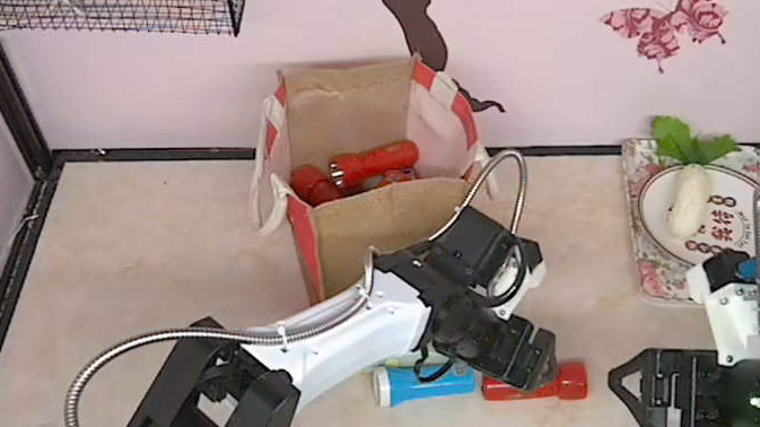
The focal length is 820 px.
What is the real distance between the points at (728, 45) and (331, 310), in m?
0.820
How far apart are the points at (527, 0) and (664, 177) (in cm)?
32.0
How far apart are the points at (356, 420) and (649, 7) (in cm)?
68.1
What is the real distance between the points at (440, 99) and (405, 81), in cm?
5.6
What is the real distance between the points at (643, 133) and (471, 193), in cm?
56.8
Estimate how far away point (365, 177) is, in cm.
110.0
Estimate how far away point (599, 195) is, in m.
1.182
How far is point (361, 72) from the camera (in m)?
1.023
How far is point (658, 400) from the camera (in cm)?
64.3
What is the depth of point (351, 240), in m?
0.883
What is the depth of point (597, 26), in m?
1.139
